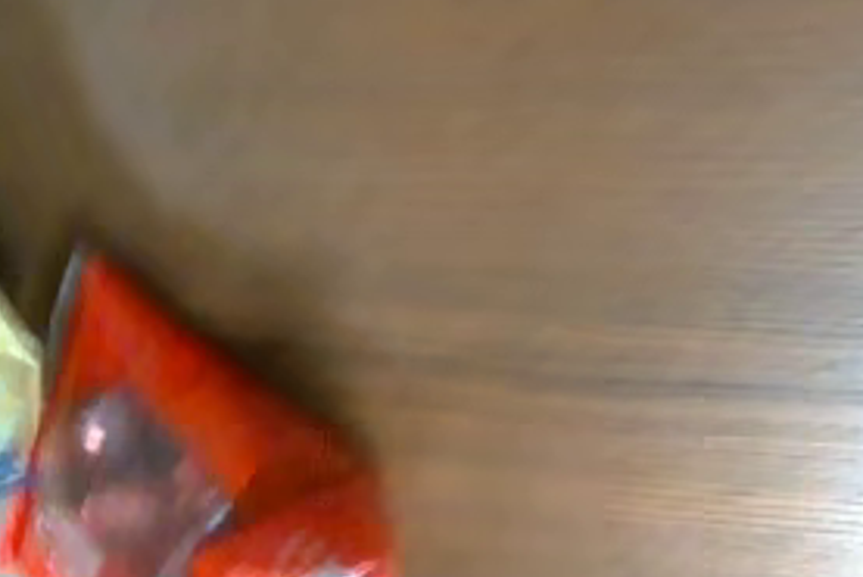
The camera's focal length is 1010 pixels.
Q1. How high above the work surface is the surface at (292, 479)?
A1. around 1.2 in

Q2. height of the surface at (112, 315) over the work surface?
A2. around 0.7 in

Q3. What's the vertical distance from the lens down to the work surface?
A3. around 9.4 in

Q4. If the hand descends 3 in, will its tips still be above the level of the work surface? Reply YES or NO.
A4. YES

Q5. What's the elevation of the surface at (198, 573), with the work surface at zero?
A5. around 2.1 in

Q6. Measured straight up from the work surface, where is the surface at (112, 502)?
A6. around 1.7 in

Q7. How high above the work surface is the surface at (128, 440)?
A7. around 1.4 in

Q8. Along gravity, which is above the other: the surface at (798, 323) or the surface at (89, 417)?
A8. the surface at (89, 417)

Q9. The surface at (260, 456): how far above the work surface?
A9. around 1.3 in

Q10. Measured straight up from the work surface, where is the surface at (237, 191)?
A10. around 0.0 in

